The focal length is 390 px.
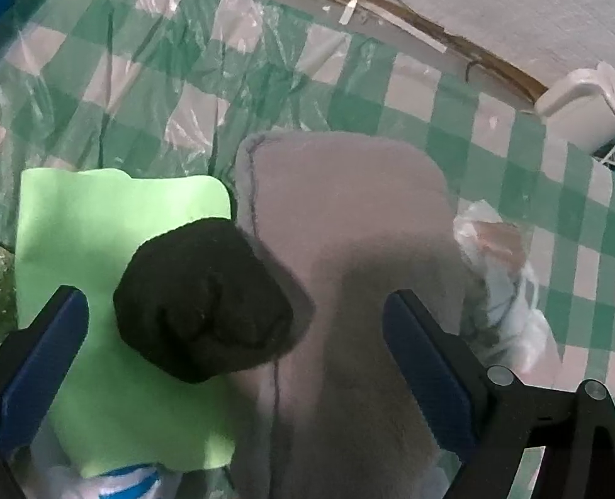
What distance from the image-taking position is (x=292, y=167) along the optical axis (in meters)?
0.185

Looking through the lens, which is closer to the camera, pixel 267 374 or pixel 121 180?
pixel 267 374

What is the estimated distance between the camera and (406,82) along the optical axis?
0.680ft

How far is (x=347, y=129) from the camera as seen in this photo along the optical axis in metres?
0.202

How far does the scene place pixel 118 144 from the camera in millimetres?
171

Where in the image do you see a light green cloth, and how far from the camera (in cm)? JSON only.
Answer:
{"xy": [118, 233], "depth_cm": 16.5}

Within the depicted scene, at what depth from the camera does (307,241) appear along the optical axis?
16.7 centimetres

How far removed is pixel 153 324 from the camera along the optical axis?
12.0 cm

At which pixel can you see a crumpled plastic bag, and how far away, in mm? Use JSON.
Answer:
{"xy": [495, 246], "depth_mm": 169}

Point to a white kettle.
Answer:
(590, 101)

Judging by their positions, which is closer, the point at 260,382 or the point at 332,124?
the point at 260,382

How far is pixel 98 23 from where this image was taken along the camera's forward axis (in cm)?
17.1

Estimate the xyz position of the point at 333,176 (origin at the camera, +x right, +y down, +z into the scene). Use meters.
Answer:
(0.013, -0.034, 0.183)

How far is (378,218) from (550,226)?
0.479 ft

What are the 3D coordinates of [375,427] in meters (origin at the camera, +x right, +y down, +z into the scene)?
(0.026, 0.063, 0.127)

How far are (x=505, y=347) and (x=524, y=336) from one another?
0.035 feet

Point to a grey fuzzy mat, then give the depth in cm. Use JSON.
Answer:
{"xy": [350, 284], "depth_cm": 15.6}

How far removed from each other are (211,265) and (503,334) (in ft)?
0.475

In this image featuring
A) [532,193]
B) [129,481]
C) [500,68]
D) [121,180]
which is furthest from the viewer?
[500,68]

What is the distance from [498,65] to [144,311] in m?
0.867

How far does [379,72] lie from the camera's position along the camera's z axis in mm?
204

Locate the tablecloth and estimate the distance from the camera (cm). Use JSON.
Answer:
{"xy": [187, 76], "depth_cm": 18.4}
